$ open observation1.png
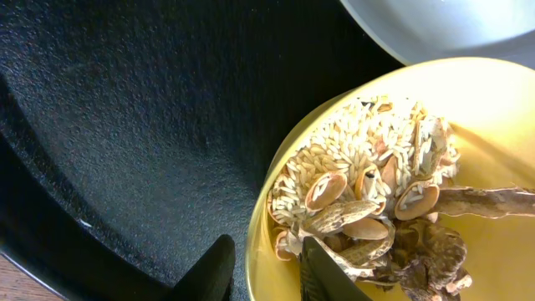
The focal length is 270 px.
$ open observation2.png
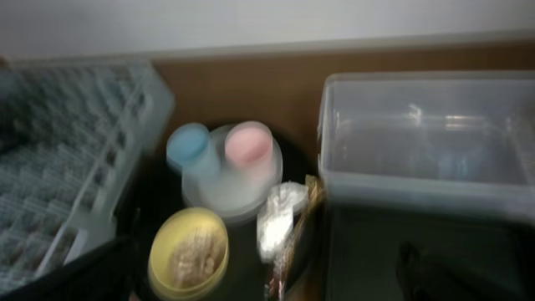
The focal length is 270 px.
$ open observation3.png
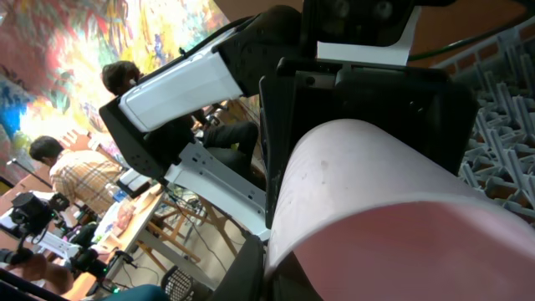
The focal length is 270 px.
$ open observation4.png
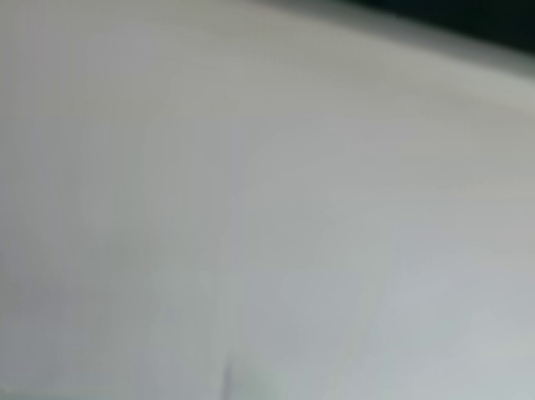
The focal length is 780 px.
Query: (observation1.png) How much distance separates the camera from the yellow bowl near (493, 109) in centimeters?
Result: 9.4
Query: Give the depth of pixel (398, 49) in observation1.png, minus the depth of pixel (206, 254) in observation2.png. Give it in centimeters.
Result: -31.3
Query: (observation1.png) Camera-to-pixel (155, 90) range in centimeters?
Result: 11.0
